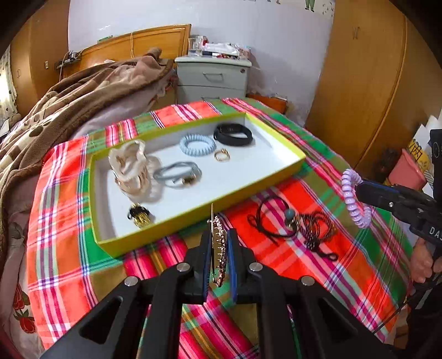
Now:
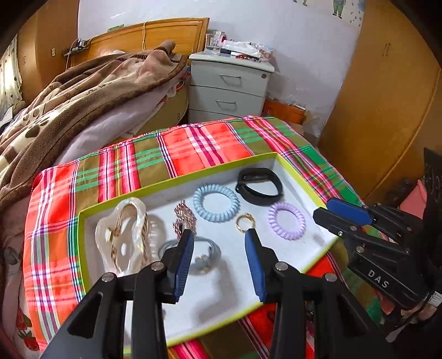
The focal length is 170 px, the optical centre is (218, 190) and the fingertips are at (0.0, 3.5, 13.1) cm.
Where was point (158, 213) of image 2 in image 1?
[154, 154]
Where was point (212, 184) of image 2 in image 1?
[194, 134]
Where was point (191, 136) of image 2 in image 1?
[178, 111]
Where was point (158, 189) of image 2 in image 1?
[154, 136]
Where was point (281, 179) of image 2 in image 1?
[252, 131]
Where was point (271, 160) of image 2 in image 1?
[242, 118]
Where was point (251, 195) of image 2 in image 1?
[225, 137]
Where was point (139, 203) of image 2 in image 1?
[140, 141]
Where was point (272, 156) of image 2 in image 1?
[242, 115]
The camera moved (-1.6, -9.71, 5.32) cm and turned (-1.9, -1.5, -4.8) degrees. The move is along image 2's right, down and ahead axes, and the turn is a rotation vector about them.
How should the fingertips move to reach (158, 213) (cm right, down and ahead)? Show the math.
Match in image 1: (154, 154)
Lens distortion: small
With the camera's turn undone = (154, 154) rotated by (1.9, 1.5, 4.8) degrees = (162, 143)
Disparity in y = 143 - 213 = -70 px
Pixels from centre = 143 - 190 = -47 px
Depth = (focal length * move down - pixels from centre * move ahead) / disparity = (170 * (-9.71) - (-47) * 5.32) / (-70) = (-1650.7 - (-250.04)) / (-70) = -1400.66 / (-70) = 20.0 cm
Right of the camera ~ -7.4 cm
Down from the camera ~ 2.9 cm
Offset = (right, down, depth) - fingertips = (-7.4, 2.9, 20.0) - (0.0, 3.5, 13.1) = (-7.4, -0.6, 6.9) cm
Between the fingers? no
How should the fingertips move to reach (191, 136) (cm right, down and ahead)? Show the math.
Match in image 1: (178, 111)
Lens distortion: too large to triangulate
Depth ~ 28.0 cm
Right of the camera ~ -4.7 cm
Down from the camera ~ -9.2 cm
Offset = (right, down, depth) - fingertips = (-4.7, -9.2, 28.0) - (0.0, 3.5, 13.1) = (-4.7, -12.7, 14.9) cm
Between the fingers? no
